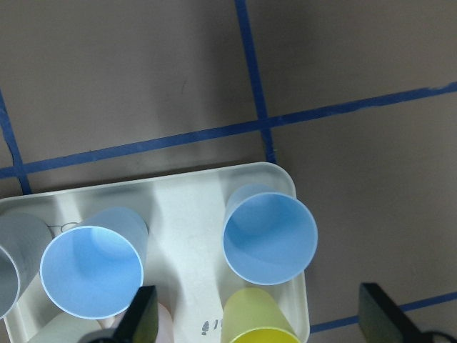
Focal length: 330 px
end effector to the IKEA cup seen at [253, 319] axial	12.8 cm
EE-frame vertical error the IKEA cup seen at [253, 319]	8.9 cm down
